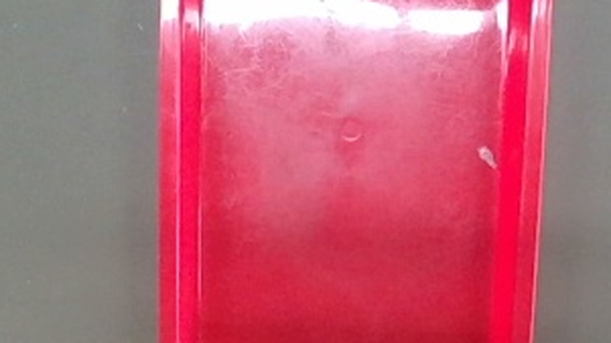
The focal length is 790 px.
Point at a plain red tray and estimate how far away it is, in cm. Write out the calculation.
Location: (358, 165)
Endpoints: (160, 160), (543, 171)
Size in the image = √((543 - 160)² + (171 - 160)²) = 383 px
True size ≈ 26.6 cm
Depth = focal length × true size / size in the image = 790 × 26.6 / 383 = 54.9 cm
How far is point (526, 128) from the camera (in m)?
0.538
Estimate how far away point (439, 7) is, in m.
0.556
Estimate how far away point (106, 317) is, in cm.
59.5
